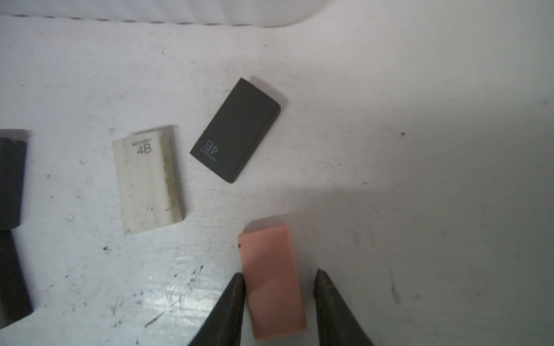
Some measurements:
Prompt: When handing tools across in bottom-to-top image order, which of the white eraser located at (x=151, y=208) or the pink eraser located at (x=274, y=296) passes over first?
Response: the pink eraser

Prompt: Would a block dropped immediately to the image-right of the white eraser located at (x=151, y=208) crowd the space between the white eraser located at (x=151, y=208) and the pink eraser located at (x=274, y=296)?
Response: yes

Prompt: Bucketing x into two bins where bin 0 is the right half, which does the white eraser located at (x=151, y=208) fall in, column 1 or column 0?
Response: column 1

